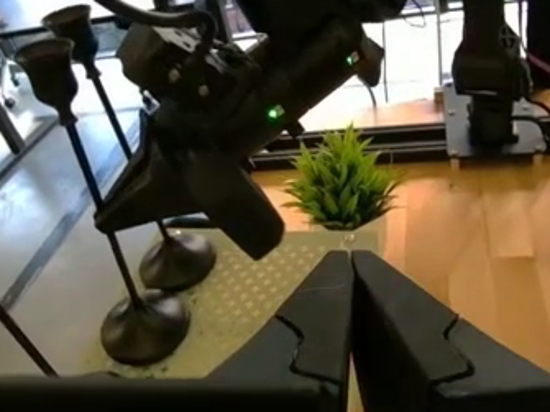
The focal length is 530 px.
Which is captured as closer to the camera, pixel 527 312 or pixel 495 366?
pixel 495 366

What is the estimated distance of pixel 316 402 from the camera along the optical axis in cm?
3.5

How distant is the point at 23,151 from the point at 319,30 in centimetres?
320.5

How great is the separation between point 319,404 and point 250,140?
31.0 cm

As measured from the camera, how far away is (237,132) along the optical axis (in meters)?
0.333

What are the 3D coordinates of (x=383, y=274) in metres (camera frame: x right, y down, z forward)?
(0.019, 0.012, 0.091)

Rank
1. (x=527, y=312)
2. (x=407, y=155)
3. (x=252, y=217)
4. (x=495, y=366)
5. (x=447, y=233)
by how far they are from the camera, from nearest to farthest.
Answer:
(x=495, y=366) → (x=252, y=217) → (x=527, y=312) → (x=447, y=233) → (x=407, y=155)

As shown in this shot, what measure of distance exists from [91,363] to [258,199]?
8.87 inches

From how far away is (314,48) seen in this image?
0.327 m

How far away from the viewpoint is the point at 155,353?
410 millimetres

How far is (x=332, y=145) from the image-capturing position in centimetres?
57.8

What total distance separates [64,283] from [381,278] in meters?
2.254

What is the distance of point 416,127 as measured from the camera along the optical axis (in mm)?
803

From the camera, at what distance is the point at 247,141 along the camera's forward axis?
1.114 feet

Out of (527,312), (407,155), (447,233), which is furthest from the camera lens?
(407,155)

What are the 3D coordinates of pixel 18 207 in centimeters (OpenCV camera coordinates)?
(-127.2, 0.5, 269.4)

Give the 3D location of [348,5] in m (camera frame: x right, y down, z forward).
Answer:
(0.048, -0.131, 0.338)

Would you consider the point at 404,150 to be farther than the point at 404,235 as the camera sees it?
Yes

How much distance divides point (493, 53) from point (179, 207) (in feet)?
1.522

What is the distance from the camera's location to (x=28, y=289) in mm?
2167

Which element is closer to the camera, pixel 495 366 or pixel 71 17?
pixel 495 366

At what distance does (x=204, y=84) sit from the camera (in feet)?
1.023

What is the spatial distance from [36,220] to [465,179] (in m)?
2.317
